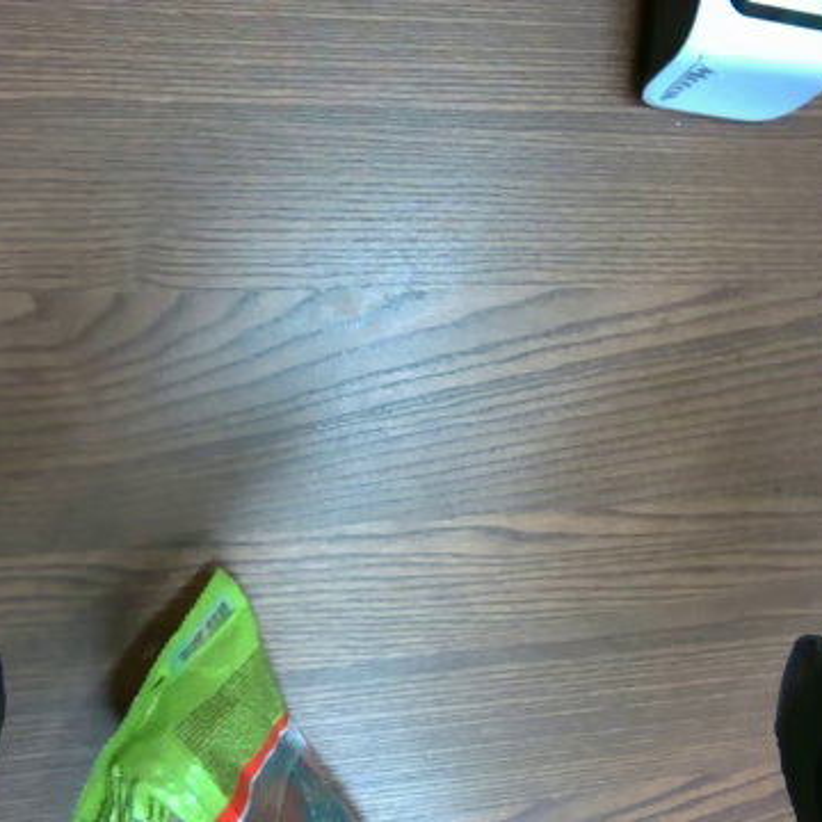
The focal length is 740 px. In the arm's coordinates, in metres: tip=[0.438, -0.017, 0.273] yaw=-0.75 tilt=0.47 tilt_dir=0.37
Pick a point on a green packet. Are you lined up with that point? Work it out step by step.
Green packet: at (208, 761)
Going straight down, the gripper lands at: (258, 458)
Gap right in the image: about -0.023 m
Gap up in the image: about -0.120 m
Image right, in the arm's axes = (cos(yaw), sin(yaw)) = (cos(-0.75), sin(-0.75)) = (0.732, -0.682)
Image up, in the arm's axes = (-sin(yaw), cos(yaw)) = (0.682, 0.732)
Move = gap right * image right + gap up * image up = -0.023 * (0.732, -0.682) + (-0.120) * (0.682, 0.732) = (-0.099, -0.072) m
Target = tip + move = (0.438, -0.017) + (-0.099, -0.072) = (0.339, -0.089) m
Distance to move = sqrt((-0.099)^2 + (-0.072)^2) = 0.122 m
Lined up (within 0.02 m)? 0.122 >= 0.02, so no
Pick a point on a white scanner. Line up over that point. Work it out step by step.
White scanner: at (747, 58)
Going straight down, the gripper lands at: (258, 458)
Gap right in the image: about 0.223 m
Gap up in the image: about 0.193 m
Image right, in the arm's axes = (cos(yaw), sin(yaw)) = (cos(-0.75), sin(-0.75)) = (0.732, -0.682)
Image up, in the arm's axes = (-sin(yaw), cos(yaw)) = (0.682, 0.732)
Move = gap right * image right + gap up * image up = 0.223 * (0.732, -0.682) + 0.193 * (0.682, 0.732) = (0.295, -0.011) m
Target = tip + move = (0.438, -0.017) + (0.295, -0.011) = (0.733, -0.028) m
Distance to move = sqrt(0.295^2 + (-0.011)^2) = 0.295 m
Lined up before moving (within 0.02 m)? 0.295 >= 0.02, so no
